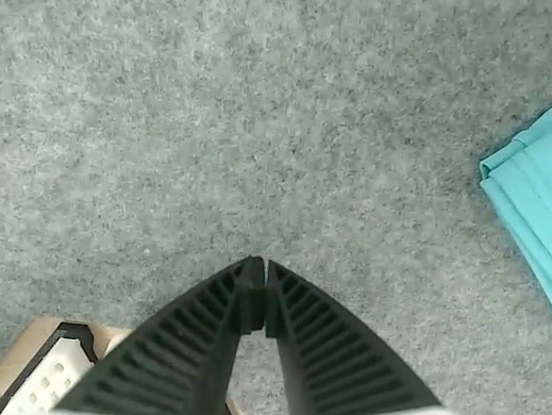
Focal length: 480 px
### Please report the distance between the lens and the spot at pixel (251, 4).
~8.3 inches

### Give me the range from the camera to the spot at pixel (252, 5).
~8.3 inches

### How far apart are the spot at pixel (162, 186) and the spot at pixel (519, 14) in real space, point to point?
~7.4 inches

### Camera distance of the spot at pixel (90, 135)?
~8.8 inches

